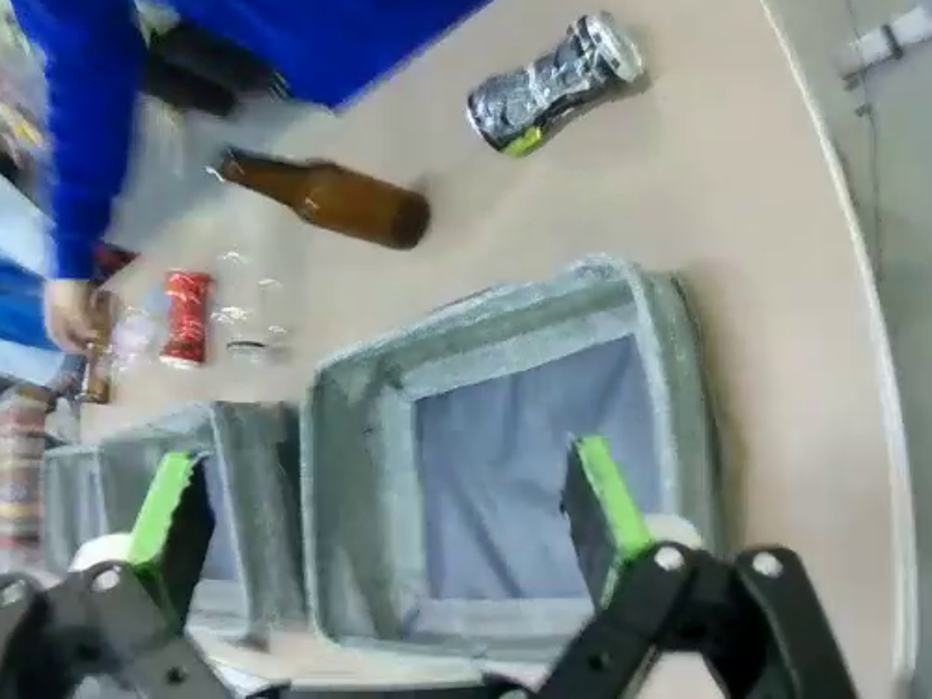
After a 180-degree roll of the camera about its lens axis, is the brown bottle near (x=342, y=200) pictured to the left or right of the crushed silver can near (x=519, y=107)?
right

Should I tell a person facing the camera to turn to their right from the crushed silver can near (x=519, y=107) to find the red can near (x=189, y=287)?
yes

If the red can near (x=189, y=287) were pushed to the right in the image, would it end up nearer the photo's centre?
yes

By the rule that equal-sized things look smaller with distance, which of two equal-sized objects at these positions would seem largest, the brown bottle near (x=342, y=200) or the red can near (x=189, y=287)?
the brown bottle

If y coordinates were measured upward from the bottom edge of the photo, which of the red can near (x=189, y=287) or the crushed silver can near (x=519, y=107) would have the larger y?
the crushed silver can

